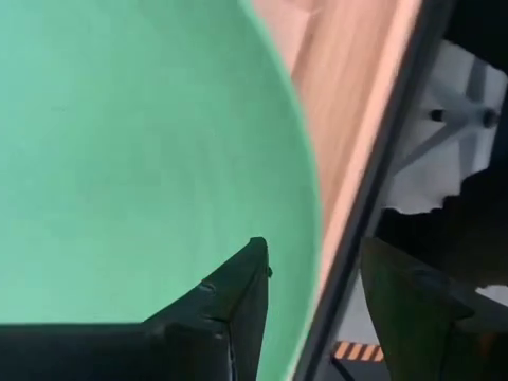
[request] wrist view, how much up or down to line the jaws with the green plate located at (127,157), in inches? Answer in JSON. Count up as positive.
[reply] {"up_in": 0.9}
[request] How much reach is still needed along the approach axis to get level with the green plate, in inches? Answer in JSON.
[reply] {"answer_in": 1.3}
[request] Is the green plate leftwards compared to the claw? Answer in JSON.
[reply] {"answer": true}
